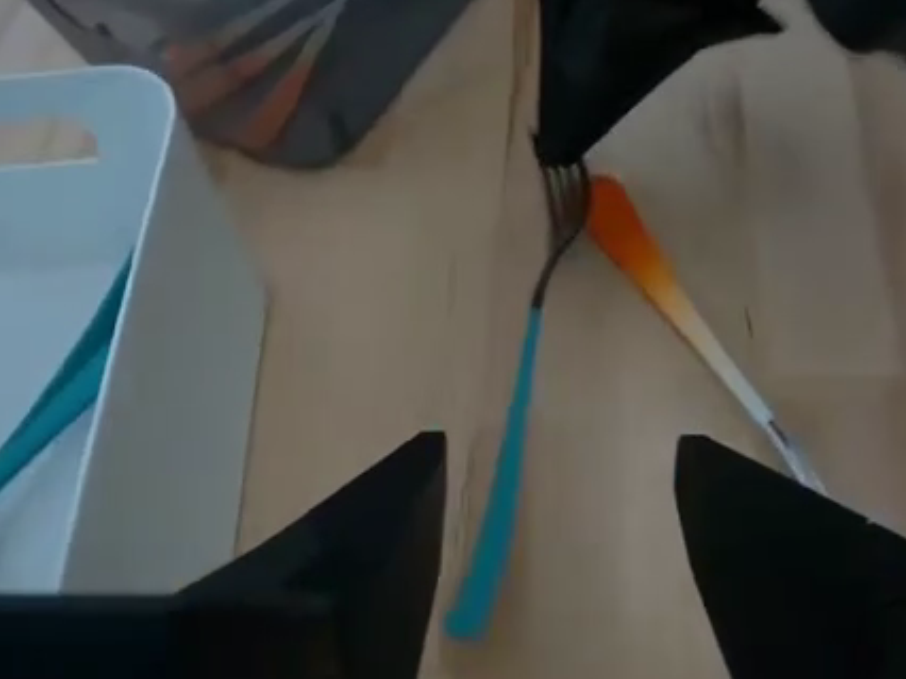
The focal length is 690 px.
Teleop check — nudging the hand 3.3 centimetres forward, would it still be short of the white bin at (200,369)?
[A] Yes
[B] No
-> A
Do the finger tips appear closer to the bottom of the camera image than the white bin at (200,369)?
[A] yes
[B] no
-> A
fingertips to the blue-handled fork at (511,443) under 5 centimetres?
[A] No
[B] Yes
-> A
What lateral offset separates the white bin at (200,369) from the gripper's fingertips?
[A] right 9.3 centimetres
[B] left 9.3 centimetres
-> B
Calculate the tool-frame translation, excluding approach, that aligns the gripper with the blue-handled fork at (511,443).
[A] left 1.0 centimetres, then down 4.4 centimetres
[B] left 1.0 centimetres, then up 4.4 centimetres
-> A
